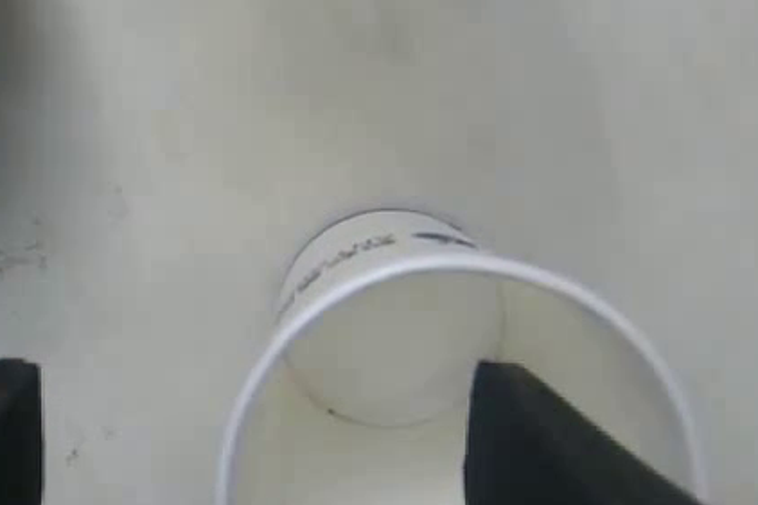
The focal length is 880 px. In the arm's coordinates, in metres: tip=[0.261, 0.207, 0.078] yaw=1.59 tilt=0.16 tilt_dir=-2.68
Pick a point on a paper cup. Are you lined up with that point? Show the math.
Paper cup: at (410, 331)
Spot straight below the gripper: (282, 240)
Offset right in the image ≈ 0.031 m
Offset up in the image ≈ -0.021 m
Image right, in the arm's axes = (cos(yaw), sin(yaw)) = (cos(1.59), sin(1.59)) = (-0.019, 1.000)
Image up, in the arm's axes = (-sin(yaw), cos(yaw)) = (-1.000, -0.019)
Move = offset right · image right + offset up · image up = 0.031 · (-0.019, 1.000) + (-0.021) · (-1.000, -0.019) = (0.020, 0.031) m
New position = tip + move = (0.261, 0.207) + (0.020, 0.031) = (0.281, 0.238) m
Length of the move = √(0.020² + 0.031²) = 0.037 m
Lined up (within 0.02 m)? 0.037 ≥ 0.02, so no
